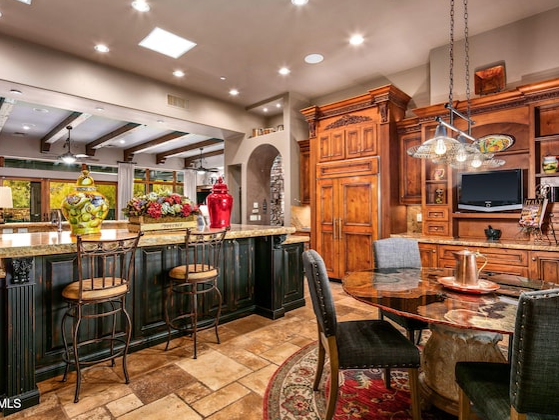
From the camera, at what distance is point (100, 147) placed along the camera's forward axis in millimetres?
9561

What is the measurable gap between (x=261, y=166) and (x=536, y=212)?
4702 mm

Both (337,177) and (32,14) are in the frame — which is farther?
(337,177)

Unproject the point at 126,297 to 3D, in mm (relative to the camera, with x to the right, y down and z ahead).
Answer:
(-1323, 754, 2773)

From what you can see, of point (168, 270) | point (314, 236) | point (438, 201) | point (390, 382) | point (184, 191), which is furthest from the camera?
point (184, 191)

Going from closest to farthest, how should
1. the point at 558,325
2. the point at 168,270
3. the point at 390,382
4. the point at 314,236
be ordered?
the point at 558,325 → the point at 390,382 → the point at 168,270 → the point at 314,236

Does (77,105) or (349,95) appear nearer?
(77,105)

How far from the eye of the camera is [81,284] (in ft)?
6.86

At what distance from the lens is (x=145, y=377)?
7.77ft

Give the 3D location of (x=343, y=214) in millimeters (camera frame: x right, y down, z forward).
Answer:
(1030, 73, 5293)

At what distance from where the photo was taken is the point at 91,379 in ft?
7.64

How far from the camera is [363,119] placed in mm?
5069

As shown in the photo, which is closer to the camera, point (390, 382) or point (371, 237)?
point (390, 382)

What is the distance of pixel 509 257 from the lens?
374 cm

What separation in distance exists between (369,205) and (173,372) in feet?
11.8

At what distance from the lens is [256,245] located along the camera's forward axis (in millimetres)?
3827

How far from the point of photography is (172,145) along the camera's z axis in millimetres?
9573

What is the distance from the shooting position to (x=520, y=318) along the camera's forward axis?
3.82ft

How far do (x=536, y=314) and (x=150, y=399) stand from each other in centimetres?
214

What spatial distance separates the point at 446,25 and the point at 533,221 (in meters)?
2.48

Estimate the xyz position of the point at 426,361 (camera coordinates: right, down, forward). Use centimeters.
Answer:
(95, 98, 215)

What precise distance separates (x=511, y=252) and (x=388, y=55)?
3.00 meters

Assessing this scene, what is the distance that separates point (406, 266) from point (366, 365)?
130cm
